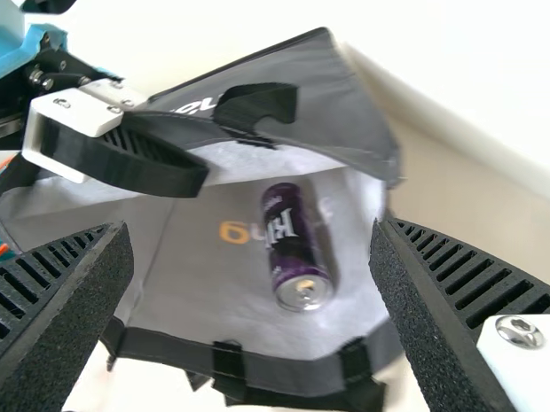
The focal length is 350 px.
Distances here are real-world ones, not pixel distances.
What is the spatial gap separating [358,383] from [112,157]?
26.6cm

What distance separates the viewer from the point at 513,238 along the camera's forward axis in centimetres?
36.7

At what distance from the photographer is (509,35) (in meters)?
0.296

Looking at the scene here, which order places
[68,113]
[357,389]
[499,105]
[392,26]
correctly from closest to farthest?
[68,113] < [357,389] < [499,105] < [392,26]

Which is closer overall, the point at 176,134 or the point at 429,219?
the point at 176,134

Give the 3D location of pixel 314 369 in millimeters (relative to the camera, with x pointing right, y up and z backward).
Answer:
(37, -153, -324)

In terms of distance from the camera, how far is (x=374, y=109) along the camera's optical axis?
0.259 metres

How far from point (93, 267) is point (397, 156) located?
0.511 ft

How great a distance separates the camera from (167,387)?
399 millimetres

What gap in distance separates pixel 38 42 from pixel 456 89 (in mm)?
385

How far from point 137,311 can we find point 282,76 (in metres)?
0.278

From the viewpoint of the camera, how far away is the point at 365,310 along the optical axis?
305 mm

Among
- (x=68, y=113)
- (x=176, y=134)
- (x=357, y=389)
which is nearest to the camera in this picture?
(x=68, y=113)

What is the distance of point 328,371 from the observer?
314 millimetres

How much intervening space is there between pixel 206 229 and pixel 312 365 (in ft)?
0.667

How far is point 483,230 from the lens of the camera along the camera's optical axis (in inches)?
15.05

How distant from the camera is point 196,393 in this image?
0.385 m

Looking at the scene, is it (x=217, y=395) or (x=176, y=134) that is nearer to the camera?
(x=176, y=134)

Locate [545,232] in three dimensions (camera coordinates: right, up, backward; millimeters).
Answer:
(284, -28, -360)

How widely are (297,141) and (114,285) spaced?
133mm

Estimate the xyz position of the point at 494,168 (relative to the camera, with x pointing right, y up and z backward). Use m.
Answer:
(0.263, 0.045, -0.413)

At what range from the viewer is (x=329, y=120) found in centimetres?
27.2

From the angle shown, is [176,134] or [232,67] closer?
[176,134]
